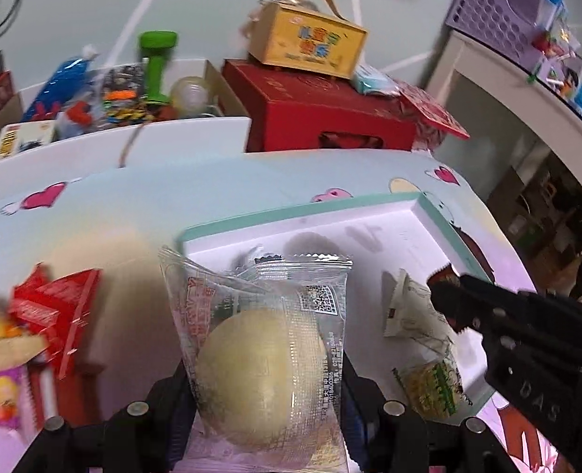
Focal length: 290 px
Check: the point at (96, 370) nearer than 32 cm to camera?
yes
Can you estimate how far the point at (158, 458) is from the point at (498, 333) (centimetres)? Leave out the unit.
13.7
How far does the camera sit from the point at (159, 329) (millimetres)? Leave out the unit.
184
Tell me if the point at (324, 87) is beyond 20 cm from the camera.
yes
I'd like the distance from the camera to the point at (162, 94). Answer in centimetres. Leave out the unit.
49.5
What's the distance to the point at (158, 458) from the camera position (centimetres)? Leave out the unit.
5.2
